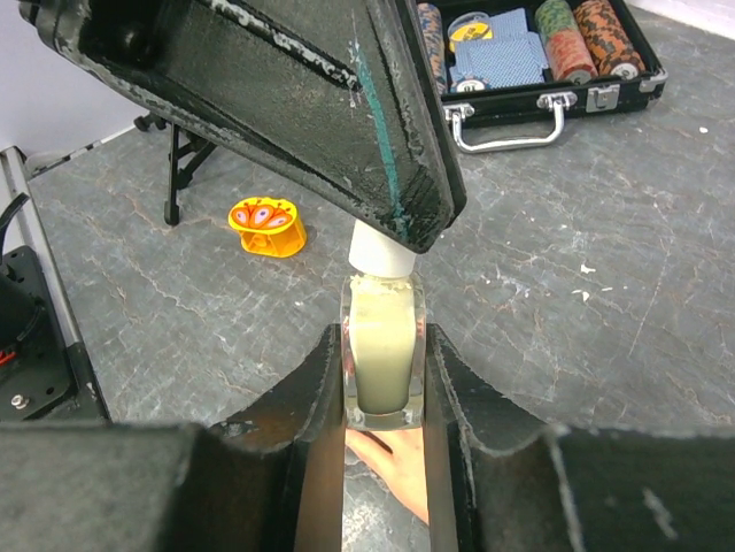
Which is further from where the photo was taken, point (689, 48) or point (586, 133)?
point (689, 48)

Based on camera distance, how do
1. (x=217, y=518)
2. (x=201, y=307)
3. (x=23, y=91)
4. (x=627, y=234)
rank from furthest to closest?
(x=23, y=91) > (x=201, y=307) > (x=627, y=234) > (x=217, y=518)

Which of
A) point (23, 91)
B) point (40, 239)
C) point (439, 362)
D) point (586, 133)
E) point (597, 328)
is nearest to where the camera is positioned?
point (439, 362)

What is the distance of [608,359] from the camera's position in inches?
12.91

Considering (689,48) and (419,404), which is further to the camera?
(689,48)

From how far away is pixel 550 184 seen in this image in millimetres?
433

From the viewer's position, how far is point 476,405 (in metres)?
0.084

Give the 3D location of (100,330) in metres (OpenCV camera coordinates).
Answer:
(-0.224, 0.046, 0.427)

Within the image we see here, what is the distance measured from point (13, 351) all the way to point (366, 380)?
415mm

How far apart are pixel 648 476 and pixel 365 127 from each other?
0.083 metres

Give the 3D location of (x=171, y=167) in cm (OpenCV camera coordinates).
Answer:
(-19.1, -10.6, 49.5)

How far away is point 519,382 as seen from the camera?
1.084 ft

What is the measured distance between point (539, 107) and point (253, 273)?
1.016 ft

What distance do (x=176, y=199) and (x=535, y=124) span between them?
0.370 m

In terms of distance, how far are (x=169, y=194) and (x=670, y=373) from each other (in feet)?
1.476

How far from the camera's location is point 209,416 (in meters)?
0.359

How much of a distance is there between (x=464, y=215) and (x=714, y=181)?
0.212 m

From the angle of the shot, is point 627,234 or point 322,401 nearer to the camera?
point 322,401

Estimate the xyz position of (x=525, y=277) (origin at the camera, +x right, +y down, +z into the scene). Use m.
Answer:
(0.123, 0.001, 0.379)

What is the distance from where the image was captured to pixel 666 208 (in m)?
0.394

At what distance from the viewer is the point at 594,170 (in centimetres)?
43.3

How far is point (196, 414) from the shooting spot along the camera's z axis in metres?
0.361

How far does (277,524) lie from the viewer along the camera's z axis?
0.055m
